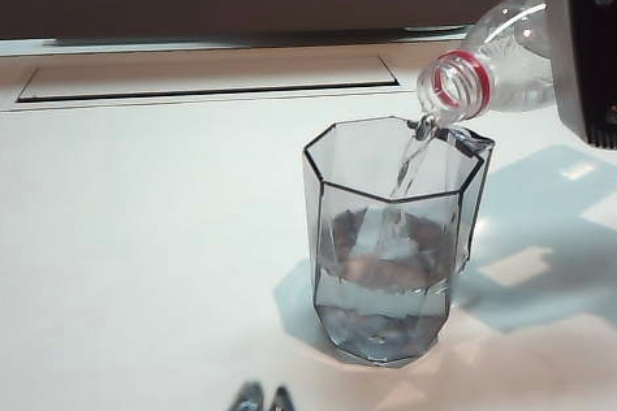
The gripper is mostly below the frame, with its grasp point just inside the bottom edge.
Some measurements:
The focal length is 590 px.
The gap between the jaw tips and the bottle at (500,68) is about 9.0 in.
